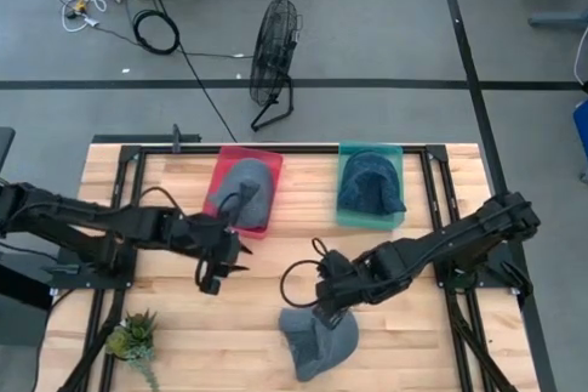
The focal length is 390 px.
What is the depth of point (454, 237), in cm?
62.4
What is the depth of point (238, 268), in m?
0.850
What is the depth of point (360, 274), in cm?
65.4
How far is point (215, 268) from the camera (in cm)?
82.1
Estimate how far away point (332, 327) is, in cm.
73.4
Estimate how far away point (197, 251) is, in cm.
77.6
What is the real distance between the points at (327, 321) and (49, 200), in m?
0.546
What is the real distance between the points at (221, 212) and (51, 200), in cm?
32.4
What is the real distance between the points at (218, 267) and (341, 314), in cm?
26.6
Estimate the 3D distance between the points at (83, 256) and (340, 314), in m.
0.591
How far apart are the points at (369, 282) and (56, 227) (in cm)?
63.0
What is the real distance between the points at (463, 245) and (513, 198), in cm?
14.9
